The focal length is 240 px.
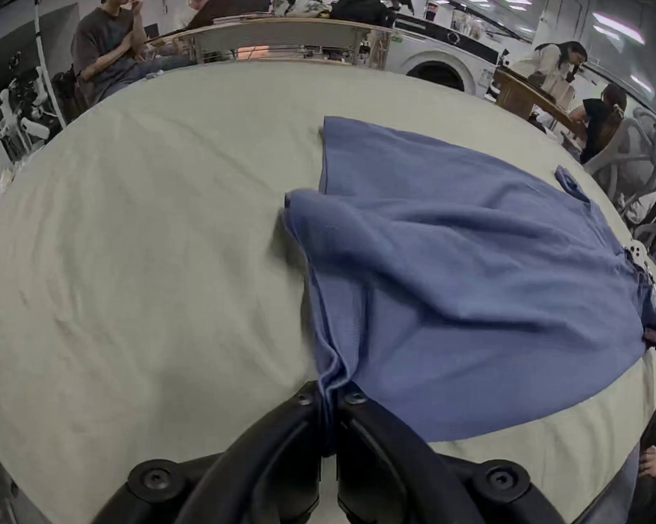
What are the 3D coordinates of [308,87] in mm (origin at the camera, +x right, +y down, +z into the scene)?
(-32, -313, 352)

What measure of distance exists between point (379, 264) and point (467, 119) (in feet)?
1.527

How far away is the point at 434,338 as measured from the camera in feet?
0.421

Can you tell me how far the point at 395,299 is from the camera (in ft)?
0.437

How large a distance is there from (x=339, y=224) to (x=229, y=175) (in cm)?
11.3

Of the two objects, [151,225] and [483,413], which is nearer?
[483,413]

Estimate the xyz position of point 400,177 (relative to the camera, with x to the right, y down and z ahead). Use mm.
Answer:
(62, -73, 191)

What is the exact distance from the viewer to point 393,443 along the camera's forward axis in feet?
0.187

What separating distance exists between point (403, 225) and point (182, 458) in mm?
203

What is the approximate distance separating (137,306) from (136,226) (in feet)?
0.223

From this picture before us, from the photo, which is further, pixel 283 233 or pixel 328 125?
pixel 328 125

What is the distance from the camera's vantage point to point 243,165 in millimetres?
190

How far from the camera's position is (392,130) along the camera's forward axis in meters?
0.227

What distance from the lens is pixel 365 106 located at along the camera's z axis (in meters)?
0.310

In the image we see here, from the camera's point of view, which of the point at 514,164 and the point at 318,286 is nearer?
the point at 318,286

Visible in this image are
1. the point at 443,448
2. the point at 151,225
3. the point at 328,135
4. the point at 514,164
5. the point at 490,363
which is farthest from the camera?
the point at 514,164

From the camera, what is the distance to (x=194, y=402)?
0.347 ft

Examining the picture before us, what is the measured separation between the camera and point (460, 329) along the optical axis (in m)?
0.132

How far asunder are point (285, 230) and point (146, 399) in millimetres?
143

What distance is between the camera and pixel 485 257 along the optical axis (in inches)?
5.97

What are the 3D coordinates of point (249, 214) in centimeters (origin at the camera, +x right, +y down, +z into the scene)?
(-5.5, -3.3, 16.0)

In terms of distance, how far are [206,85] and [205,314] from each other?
1.597 feet

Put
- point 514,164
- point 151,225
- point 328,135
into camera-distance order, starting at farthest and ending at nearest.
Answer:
point 514,164 > point 328,135 > point 151,225
